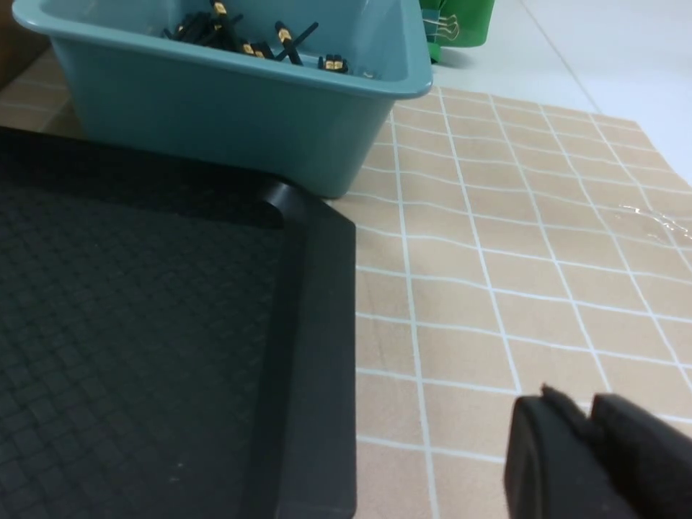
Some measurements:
Distance to the spot at pixel (476,317) exceeds distance to the spot at pixel (524,430) by how much, in centimetres? 29.3
Distance to the spot at pixel (649,289) exceeds distance to the spot at pixel (488,371) by how much, in centimetres? 10.6
At what distance from the camera does the spot at pixel (424,261) appear, in centimetres? 43.6
In this photo, does the spot at pixel (122,219) lie less than 90 centimetres from the point the shot was taken from? Yes.
